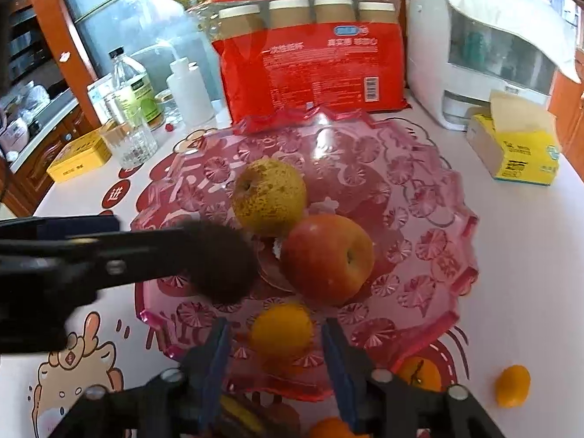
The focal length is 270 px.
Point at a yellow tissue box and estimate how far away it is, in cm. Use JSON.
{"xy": [86, 154], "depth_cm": 40.8}
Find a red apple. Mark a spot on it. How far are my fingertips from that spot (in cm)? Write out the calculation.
Where the fingertips would meet: pixel (277, 328), depth ≈ 12.9 cm
Red apple: pixel (326, 258), depth ≈ 17.3 cm
Forward = object depth − fingertip depth = 17.3 − 12.9 = 4.4 cm
Right of the fingertips ≈ 3.2 cm
Down from the fingertips ≈ -3.4 cm
Total distance = √(forward² + right² + down²) = √(4.4² + 3.2² + (-3.4)²) = 6.4 cm
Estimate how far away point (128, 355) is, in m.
0.216
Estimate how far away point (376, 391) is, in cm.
6.9
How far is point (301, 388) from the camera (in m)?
0.121
